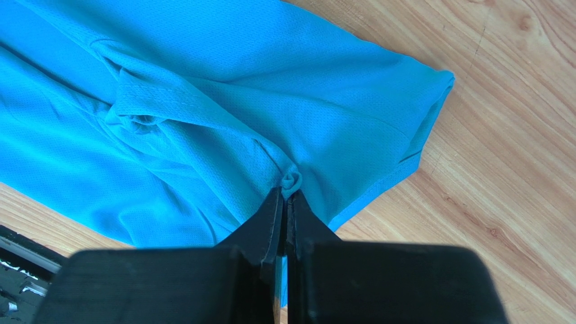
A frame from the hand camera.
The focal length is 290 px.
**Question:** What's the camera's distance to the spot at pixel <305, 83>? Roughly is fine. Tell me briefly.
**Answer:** 8 inches from the camera.

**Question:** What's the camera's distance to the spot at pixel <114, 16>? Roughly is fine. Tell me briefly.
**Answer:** 7 inches from the camera.

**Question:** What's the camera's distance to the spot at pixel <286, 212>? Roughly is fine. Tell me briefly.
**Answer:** 4 inches from the camera.

